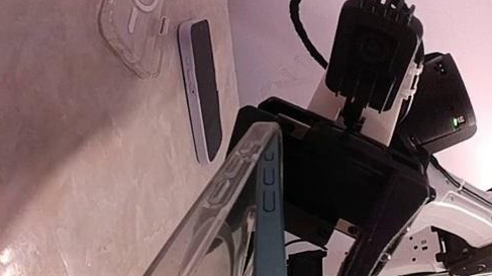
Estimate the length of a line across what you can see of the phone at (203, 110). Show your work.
Physical size ≈ 14.5 cm
Opposite edges: (192, 20), (210, 161)
Size in pixels = sqrt((210 - 192)^2 + (161 - 20)^2) = 142 px
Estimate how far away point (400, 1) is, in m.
0.129
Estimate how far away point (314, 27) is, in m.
0.598
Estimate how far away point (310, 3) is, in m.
0.573
